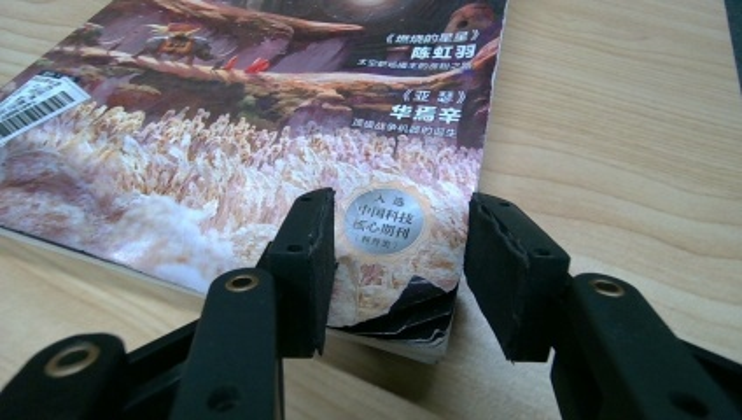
grip width for the round silver sticker = 2 centimeters
